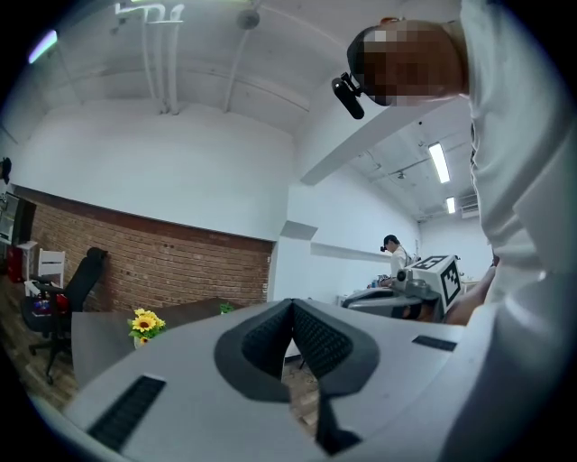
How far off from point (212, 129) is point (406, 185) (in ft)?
12.735

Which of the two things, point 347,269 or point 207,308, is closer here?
point 207,308

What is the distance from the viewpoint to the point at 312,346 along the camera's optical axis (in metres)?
0.074

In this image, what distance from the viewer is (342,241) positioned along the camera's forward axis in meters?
1.957

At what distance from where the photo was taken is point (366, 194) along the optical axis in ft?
8.193

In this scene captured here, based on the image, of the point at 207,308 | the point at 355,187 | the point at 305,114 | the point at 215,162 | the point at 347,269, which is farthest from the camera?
the point at 355,187

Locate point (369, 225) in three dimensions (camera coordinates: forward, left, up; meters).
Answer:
(2.360, -1.526, 0.114)

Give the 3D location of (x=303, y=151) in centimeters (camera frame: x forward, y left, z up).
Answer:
(152.4, -18.3, 98.0)

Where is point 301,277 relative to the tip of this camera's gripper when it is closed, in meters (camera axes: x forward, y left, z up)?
(1.371, -0.139, -0.467)

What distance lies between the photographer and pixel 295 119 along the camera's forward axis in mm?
1627

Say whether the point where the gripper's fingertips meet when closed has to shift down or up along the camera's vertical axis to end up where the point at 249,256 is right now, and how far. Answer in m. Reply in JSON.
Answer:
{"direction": "down", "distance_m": 0.229}

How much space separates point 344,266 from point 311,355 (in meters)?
2.209

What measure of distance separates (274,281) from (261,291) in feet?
0.813

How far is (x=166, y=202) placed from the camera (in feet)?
3.379

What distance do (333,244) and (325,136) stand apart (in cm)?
135.2

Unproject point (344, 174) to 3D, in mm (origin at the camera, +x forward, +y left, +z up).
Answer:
(2266, -1021, 1026)

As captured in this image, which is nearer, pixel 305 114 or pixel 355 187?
pixel 305 114

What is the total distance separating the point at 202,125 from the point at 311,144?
4.500ft

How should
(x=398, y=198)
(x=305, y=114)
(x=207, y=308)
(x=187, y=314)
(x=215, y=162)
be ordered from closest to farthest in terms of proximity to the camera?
(x=187, y=314) → (x=207, y=308) → (x=215, y=162) → (x=305, y=114) → (x=398, y=198)

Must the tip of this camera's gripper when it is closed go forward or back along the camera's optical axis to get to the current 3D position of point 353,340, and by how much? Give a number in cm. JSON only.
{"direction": "back", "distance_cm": 5.8}

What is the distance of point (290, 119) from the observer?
1631mm

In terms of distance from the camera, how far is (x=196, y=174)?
3.932 feet

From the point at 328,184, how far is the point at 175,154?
2.058 meters

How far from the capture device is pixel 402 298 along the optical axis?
0.150 metres

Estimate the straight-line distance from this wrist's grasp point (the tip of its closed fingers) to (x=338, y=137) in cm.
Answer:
127.3

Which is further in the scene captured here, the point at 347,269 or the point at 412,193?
the point at 412,193

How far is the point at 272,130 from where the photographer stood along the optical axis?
173.6cm
